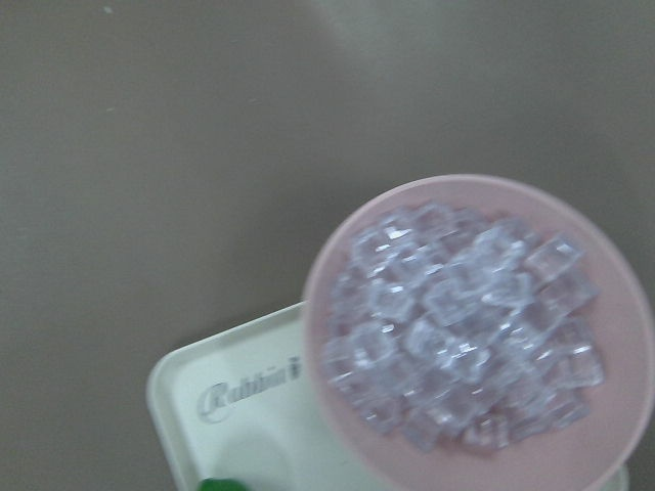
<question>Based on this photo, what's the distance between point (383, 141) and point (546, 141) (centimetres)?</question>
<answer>Best guess: 13.2cm.</answer>
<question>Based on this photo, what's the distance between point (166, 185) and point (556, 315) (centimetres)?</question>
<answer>Best guess: 31.1cm.</answer>
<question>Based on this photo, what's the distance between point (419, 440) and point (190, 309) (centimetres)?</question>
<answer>Best guess: 19.8cm.</answer>
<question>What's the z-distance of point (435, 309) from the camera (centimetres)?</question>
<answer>30.9cm or so.</answer>
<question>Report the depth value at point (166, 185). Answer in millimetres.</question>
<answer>Point (166, 185) sits about 397mm away.</answer>
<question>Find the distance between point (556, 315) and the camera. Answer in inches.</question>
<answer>Close to 12.1in.</answer>
